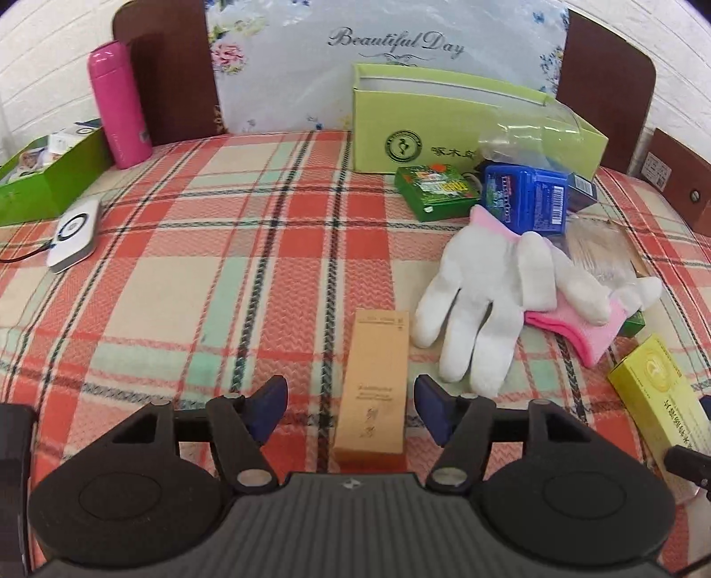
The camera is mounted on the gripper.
If the blue pack located at x=527, y=197 were knocked directly away from the pink bottle located at x=124, y=143, would it slide toward the left or right edge of the picture?
1. left
2. right
-> 2. right
If a fog effect that thickens with distance were added to this image, which of the blue pack located at x=527, y=197 or the pink bottle located at x=124, y=143 would stay more clearly visible?
1. the pink bottle
2. the blue pack
-> 2. the blue pack
If crop_x is updated from the pink bottle located at x=124, y=143's center x to the blue pack located at x=527, y=197's center x, does the crop move toward the left or right?
1. left
2. right
-> 2. right
First claim: the pink bottle located at x=124, y=143 is nearer the camera than the blue pack located at x=527, y=197. Second claim: the blue pack located at x=527, y=197 is nearer the camera than the pink bottle located at x=124, y=143. Which is true, the second claim or the first claim?
1. the first claim
2. the second claim
-> 2. the second claim
